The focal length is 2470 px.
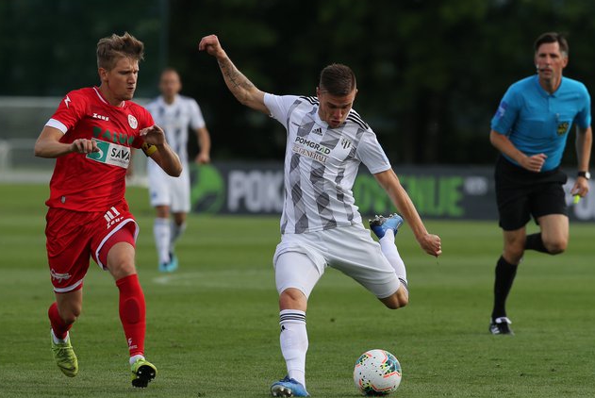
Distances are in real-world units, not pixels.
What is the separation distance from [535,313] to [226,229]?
80.1 ft

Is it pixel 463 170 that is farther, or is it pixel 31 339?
pixel 463 170

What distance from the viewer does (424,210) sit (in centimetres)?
5446

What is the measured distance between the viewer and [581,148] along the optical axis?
21810 millimetres

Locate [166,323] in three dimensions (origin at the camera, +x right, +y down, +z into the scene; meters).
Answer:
(-1.16, 1.10, 21.94)

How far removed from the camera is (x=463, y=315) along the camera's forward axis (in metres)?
23.4

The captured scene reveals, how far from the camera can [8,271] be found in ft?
104

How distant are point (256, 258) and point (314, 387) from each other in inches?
812

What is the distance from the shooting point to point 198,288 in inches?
1099

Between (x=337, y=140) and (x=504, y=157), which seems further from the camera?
(x=504, y=157)

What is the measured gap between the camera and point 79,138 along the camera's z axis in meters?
15.6

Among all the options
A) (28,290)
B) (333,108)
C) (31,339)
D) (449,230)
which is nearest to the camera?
(333,108)

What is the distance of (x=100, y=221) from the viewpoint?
15548 mm

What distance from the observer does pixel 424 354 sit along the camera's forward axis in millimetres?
18388

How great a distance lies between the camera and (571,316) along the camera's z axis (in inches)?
918

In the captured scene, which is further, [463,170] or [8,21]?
[8,21]

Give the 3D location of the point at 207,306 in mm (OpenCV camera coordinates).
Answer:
(-887, 1069, 24469)

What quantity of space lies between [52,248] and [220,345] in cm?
374

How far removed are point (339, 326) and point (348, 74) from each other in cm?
722

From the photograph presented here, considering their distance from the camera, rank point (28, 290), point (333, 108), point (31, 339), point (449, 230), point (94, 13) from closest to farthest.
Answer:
point (333, 108) < point (31, 339) < point (28, 290) < point (449, 230) < point (94, 13)

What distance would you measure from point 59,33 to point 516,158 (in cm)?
5738

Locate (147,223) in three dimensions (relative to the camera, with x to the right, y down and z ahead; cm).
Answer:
(-311, 50, 5122)

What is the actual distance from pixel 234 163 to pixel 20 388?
135 ft
